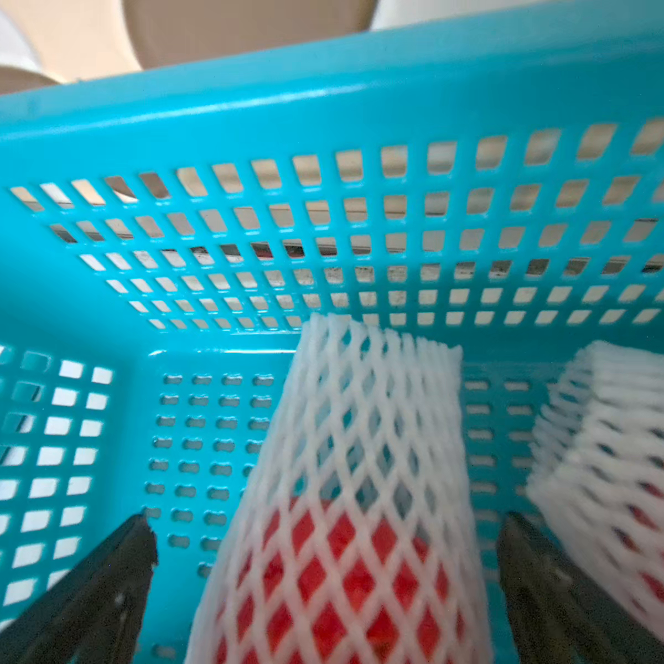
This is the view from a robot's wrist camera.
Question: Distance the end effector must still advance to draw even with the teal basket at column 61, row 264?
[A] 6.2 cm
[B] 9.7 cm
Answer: A

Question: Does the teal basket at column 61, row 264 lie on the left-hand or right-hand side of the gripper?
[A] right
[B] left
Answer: B

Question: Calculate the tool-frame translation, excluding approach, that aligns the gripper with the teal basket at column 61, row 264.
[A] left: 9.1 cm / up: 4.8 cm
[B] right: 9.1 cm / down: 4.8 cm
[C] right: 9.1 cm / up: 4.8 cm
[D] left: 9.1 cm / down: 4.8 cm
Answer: A

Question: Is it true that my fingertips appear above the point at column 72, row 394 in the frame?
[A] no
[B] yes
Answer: A

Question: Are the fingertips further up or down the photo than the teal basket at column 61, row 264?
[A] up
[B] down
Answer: B

